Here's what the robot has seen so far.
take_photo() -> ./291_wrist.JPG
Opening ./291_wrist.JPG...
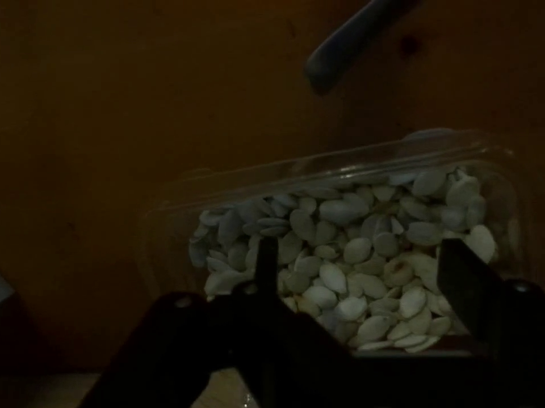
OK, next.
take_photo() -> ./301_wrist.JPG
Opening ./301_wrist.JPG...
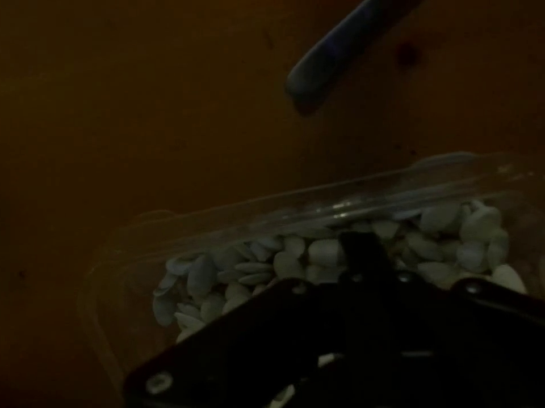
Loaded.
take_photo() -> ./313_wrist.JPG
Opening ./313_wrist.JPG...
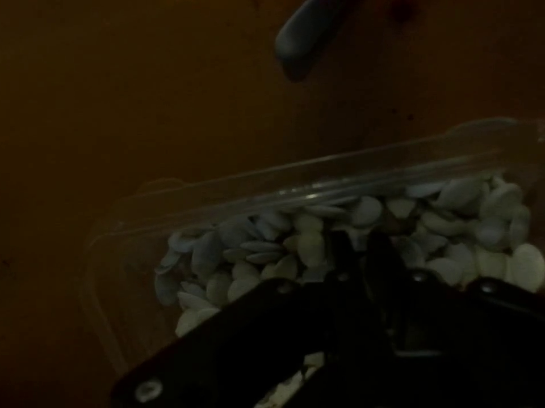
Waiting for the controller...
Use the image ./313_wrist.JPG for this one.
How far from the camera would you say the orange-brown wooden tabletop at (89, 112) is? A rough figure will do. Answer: 8 inches.
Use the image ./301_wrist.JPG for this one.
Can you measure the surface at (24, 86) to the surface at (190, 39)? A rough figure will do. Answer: 4 inches.
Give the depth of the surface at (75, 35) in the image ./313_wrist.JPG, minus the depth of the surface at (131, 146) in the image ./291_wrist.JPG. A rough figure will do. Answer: -3 inches.
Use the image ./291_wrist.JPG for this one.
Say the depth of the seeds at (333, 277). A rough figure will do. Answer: 9 inches.
